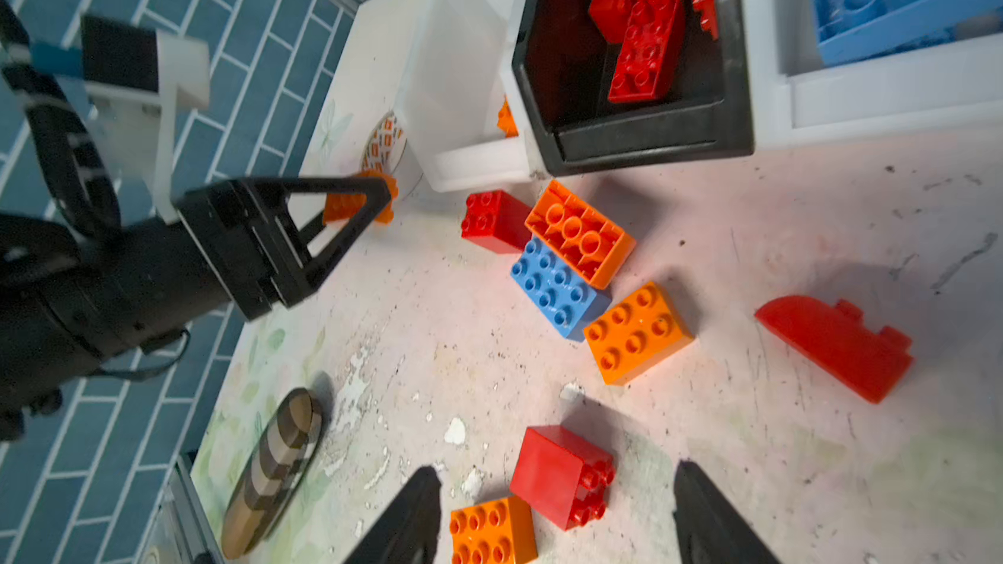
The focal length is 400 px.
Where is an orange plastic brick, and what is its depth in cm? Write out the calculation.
Pixel: (641, 334)
Edges: (595, 360), (674, 309)
Apparent span = √((674 - 595)² + (360 - 309)²) = 94 px
True span ≈ 4.8 cm
Distance from the camera = focal length × true span / apparent span = 400 × 4.8 / 94 = 20.4 cm
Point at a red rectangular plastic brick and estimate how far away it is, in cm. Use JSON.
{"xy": [565, 472], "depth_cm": 19.7}
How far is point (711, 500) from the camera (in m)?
0.079
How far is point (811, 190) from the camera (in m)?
0.196
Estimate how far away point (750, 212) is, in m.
0.210
